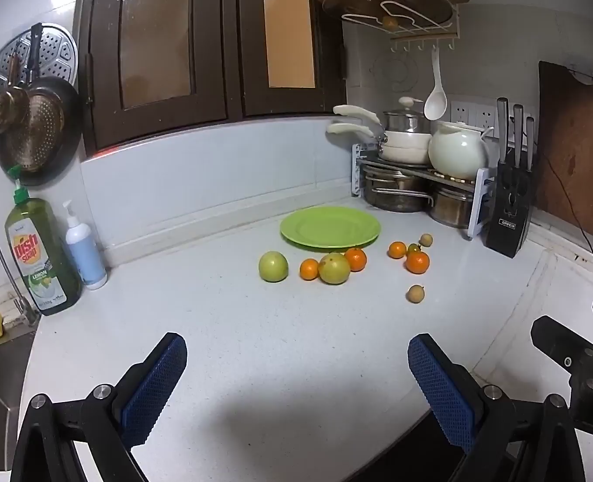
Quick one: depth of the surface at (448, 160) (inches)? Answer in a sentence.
The estimated depth of the surface at (448, 160) from the camera is 20.6 in.
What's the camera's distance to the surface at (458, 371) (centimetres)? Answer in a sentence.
Relative to the camera, the surface at (458, 371) sits at a depth of 7.2 cm.
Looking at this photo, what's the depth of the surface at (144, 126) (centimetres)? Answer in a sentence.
From the lens, the surface at (144, 126) is about 52.2 cm away.
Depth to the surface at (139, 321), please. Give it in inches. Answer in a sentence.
The camera is separated from the surface at (139, 321) by 14.0 in.
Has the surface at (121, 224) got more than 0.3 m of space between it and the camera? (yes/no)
yes
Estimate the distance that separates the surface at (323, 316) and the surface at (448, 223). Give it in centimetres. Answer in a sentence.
The actual distance between the surface at (323, 316) and the surface at (448, 223) is close to 46.3 cm.
